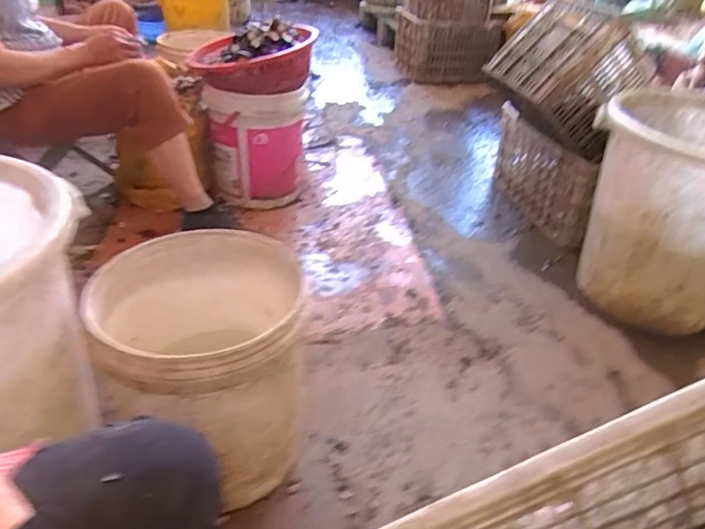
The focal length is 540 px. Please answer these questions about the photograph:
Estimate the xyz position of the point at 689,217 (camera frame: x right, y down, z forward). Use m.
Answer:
(0.702, -0.098, 1.080)

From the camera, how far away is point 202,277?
953mm

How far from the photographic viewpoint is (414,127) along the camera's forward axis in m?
2.472

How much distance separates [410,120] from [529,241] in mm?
1074

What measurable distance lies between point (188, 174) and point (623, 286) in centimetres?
113.8

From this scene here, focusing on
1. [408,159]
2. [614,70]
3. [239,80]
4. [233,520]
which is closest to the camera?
[233,520]

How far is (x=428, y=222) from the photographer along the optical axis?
5.717ft

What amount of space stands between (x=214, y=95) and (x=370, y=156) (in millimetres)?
654

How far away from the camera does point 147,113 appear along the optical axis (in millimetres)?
1345

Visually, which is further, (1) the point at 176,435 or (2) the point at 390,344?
(2) the point at 390,344

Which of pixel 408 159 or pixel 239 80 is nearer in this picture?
pixel 239 80

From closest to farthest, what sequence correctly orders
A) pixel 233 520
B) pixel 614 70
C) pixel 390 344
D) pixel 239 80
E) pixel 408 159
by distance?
1. pixel 233 520
2. pixel 390 344
3. pixel 614 70
4. pixel 239 80
5. pixel 408 159

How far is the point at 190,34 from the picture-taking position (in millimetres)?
2069

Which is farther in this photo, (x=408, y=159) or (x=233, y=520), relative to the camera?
(x=408, y=159)

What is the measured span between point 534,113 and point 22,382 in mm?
1326

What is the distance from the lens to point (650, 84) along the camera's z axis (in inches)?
55.11

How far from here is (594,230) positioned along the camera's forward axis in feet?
4.495

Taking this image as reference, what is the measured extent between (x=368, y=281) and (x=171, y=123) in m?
0.623

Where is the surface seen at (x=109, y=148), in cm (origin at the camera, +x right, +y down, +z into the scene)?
(-92.0, -44.4, 214.6)

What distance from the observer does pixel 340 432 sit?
1.044m

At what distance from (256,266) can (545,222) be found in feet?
3.654

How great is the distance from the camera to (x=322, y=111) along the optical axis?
106.52 inches

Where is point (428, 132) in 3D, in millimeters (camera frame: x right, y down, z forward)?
(346, -594, 2414)
